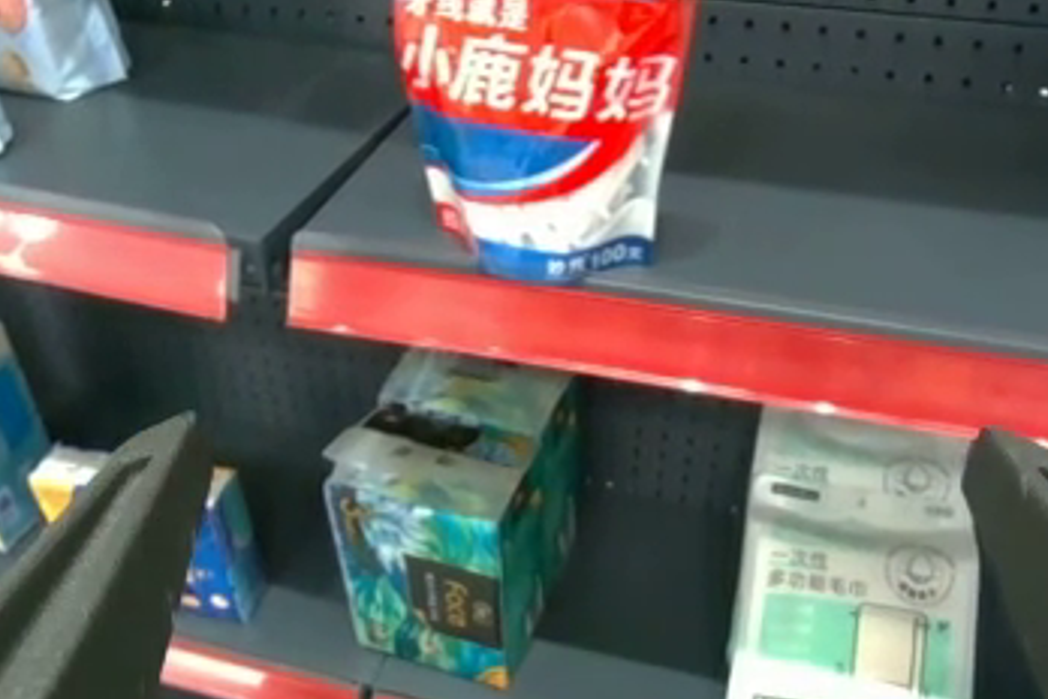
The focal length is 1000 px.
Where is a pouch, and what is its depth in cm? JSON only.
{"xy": [546, 94], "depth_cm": 43.6}
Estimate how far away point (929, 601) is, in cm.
71.5
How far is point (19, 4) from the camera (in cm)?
60.1
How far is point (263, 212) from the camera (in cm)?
52.4
